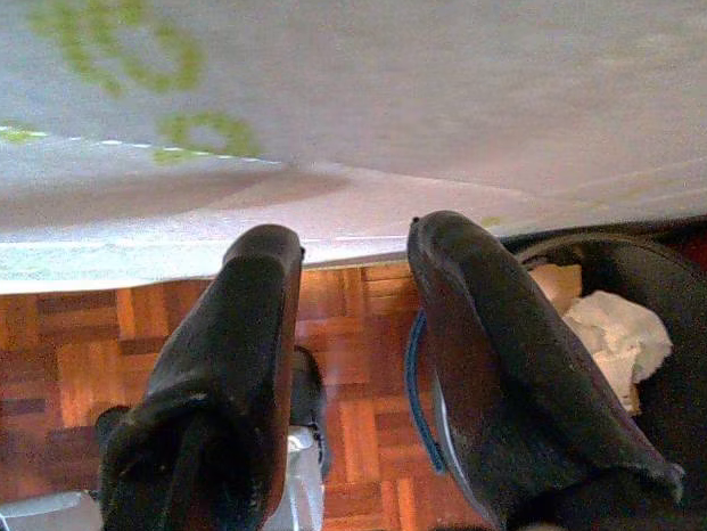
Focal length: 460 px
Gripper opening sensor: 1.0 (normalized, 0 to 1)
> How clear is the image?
Grainy and a bit blurry
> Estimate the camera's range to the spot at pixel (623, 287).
19.7 inches
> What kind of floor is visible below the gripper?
Reddish-brown wooden parquet
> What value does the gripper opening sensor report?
The gripper opening sensor reports 1.0.
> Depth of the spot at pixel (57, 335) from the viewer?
27.1 inches
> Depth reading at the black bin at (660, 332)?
19.1 inches
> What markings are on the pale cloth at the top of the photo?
Yellow-green rounded shapes
